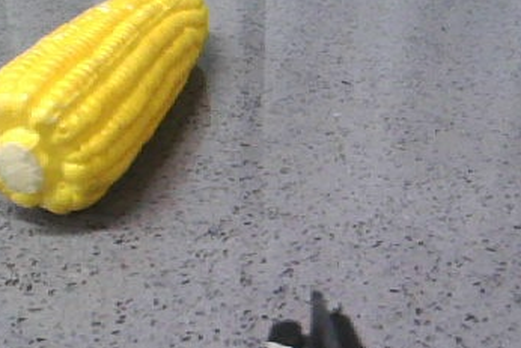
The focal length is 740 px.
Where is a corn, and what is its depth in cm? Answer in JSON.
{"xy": [62, 118], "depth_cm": 22.4}
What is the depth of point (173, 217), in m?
0.252
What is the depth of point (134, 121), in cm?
25.3
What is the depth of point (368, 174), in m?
0.282
